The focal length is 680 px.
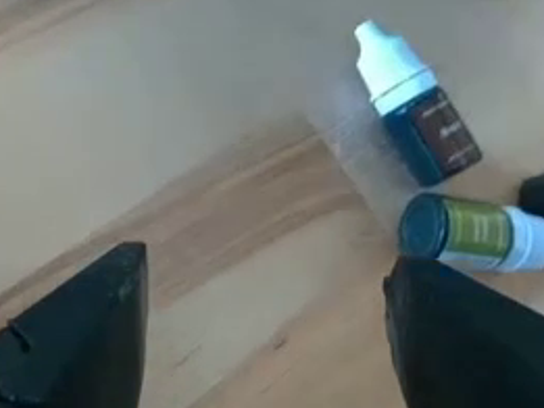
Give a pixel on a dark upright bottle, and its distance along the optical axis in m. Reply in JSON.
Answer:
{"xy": [415, 119], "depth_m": 0.182}

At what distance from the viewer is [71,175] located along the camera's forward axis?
156mm

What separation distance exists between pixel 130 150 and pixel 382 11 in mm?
95

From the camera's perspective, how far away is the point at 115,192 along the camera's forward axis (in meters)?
0.159

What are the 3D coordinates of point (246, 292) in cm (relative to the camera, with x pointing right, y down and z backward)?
(-0.7, 2.2, -16.7)

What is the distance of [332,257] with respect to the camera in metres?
0.180

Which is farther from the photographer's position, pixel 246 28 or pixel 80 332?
pixel 246 28

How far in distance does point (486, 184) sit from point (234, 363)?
98 mm

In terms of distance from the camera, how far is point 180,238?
0.536ft

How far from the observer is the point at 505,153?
0.216 meters

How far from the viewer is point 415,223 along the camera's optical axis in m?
0.181

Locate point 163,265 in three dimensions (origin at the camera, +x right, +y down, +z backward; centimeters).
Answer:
(-2.6, 1.4, -16.0)

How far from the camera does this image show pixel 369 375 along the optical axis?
17.6 cm

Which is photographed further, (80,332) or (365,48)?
(365,48)

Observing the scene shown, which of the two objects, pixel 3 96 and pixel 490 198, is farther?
pixel 490 198

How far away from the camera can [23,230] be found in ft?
0.487

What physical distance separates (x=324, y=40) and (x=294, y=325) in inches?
3.25

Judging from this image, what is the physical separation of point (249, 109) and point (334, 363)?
69mm
